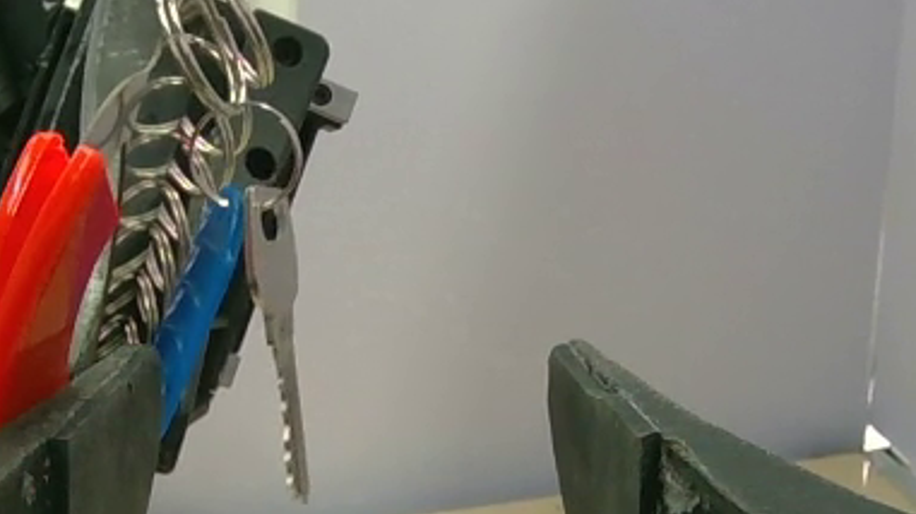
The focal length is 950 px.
From the tips of the fingers, how far is it to the blue-headed key at (200, 299), in centimeters? Just the number.
5.0

